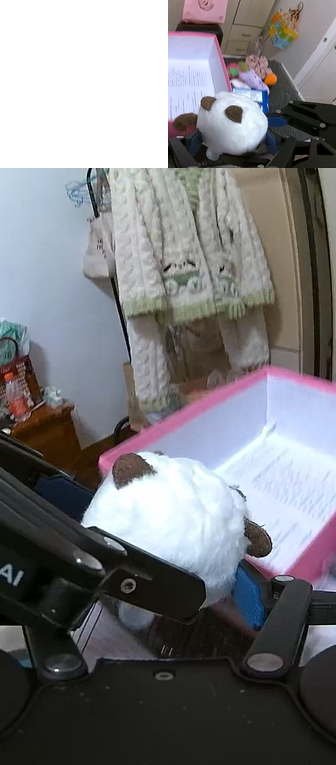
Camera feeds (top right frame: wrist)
Operator: What's the distance to the fluffy round white plush at (232, 126) from the camera position?
Robot: The camera is 11.6 cm from the fluffy round white plush at (232, 126).
Operator: Grasp planning: width of the fluffy round white plush at (232, 126)?
Robot: Maybe 6.5 cm.
